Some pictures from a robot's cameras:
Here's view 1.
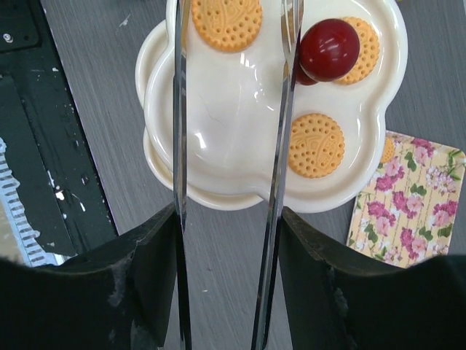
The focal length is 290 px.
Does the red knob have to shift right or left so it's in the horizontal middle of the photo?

left

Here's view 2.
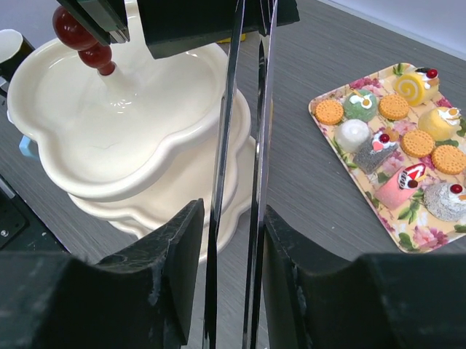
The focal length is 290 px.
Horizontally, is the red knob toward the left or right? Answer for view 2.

left

